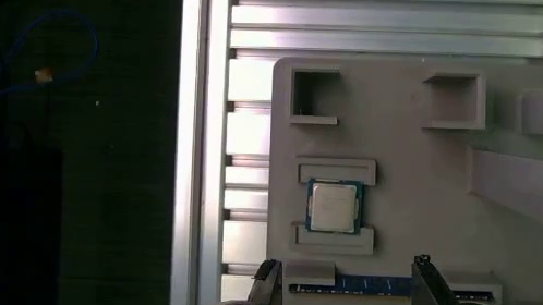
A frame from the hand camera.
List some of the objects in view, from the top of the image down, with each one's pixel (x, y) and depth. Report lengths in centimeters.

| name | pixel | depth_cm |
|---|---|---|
| square CPU processor chip | [333, 206] | 29.6 |
| blue RAM memory stick | [345, 284] | 29.2 |

